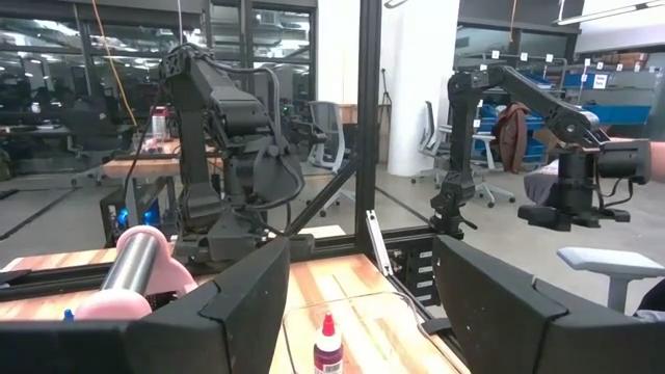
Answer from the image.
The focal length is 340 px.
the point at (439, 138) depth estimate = 4.26 m
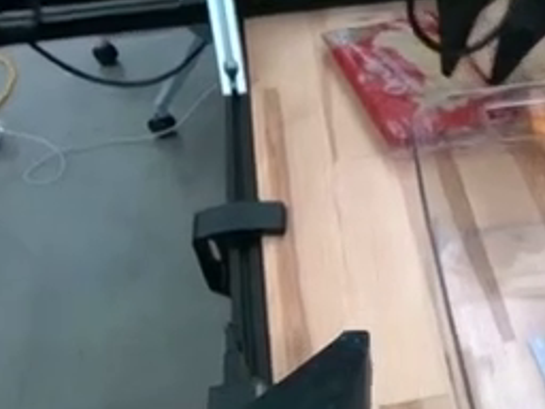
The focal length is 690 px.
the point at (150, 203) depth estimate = 1.79 m
